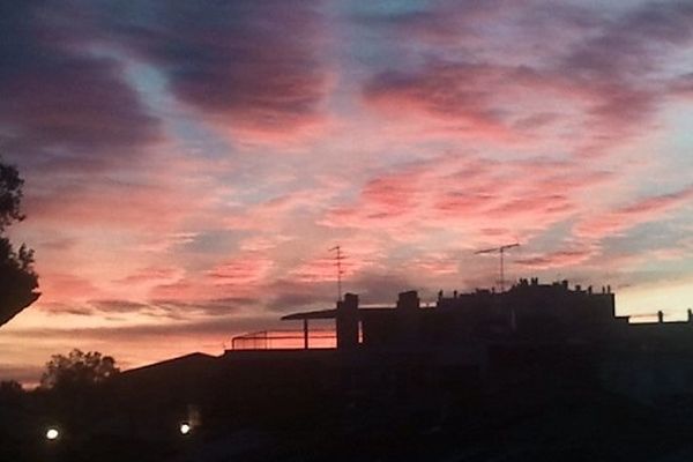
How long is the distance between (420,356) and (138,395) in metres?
10.7

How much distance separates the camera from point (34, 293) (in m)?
53.0

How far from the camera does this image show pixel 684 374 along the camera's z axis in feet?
149

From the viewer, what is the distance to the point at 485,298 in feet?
209

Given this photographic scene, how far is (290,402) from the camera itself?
47.0 m

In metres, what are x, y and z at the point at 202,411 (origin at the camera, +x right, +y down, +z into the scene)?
(-4.81, 6.05, 50.00)

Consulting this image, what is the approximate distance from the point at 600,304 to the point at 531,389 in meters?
29.2

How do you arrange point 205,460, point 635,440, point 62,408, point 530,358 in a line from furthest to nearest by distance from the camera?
1. point 62,408
2. point 530,358
3. point 205,460
4. point 635,440

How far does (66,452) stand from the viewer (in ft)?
153

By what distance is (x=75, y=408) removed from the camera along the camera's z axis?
60906 millimetres

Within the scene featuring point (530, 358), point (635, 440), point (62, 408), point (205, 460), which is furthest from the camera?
point (62, 408)

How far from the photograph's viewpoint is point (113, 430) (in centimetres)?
5206

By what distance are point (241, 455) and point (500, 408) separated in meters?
7.56

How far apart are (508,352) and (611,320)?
37.1ft

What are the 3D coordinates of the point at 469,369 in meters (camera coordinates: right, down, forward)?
(4.14, 4.64, 50.25)

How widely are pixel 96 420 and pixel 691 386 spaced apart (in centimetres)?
2151

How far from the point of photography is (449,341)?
176ft

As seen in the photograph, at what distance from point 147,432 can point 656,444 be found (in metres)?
22.8

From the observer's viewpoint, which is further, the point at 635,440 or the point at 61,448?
the point at 61,448

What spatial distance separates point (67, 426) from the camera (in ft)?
169

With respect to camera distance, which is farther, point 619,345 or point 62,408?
point 62,408

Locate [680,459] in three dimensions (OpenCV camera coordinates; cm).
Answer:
(707, 482, 3159)
